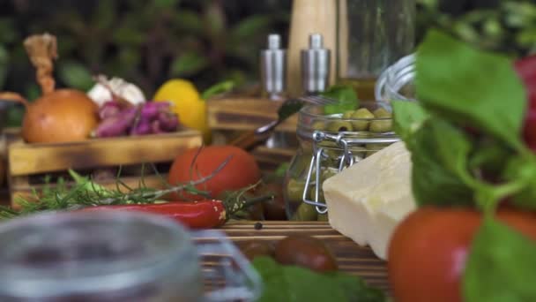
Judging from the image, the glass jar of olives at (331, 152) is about 103 mm long.
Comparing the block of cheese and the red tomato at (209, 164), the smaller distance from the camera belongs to the block of cheese.
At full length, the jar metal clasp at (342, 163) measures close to 57 mm.
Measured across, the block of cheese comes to 70 mm.
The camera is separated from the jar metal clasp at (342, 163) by 770 mm.
